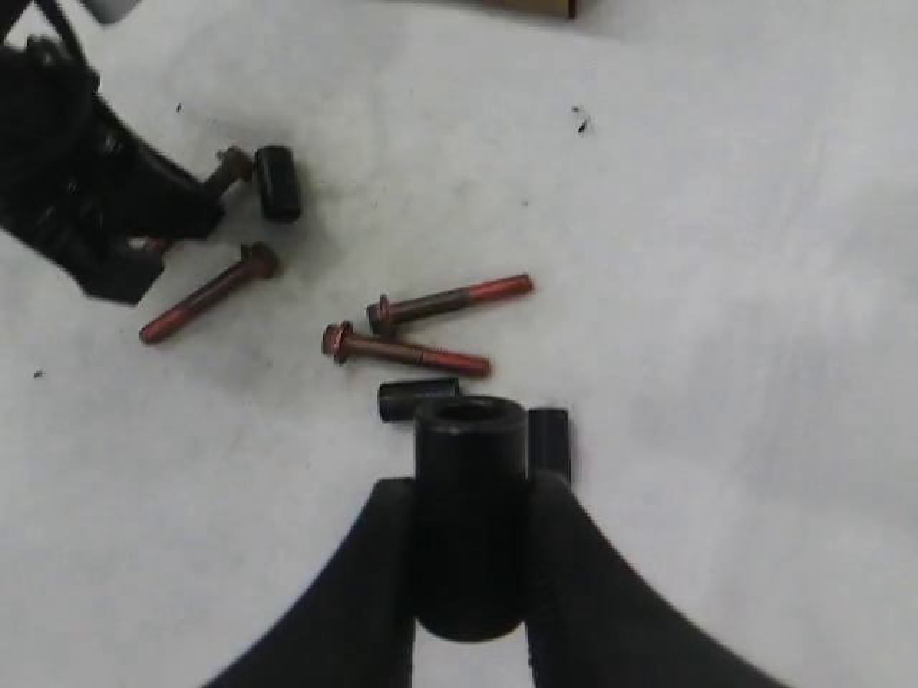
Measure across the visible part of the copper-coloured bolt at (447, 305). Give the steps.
True size ≈ 7.0 cm
Edges: (369, 318), (525, 294)
Size in the image = sqrt((525 - 369)^2 + (318 - 294)^2) = 158 px
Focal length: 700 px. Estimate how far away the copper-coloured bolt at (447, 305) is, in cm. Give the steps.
Depth = focal length * true size / size in the image = 700 * 7.0 / 158 = 31.0 cm
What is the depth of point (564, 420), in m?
0.28
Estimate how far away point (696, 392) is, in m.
0.29
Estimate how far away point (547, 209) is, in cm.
31.8
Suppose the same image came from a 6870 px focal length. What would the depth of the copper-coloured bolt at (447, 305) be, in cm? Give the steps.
Depth = focal length * true size / size in the image = 6870 * 7.0 / 158 = 304.4 cm
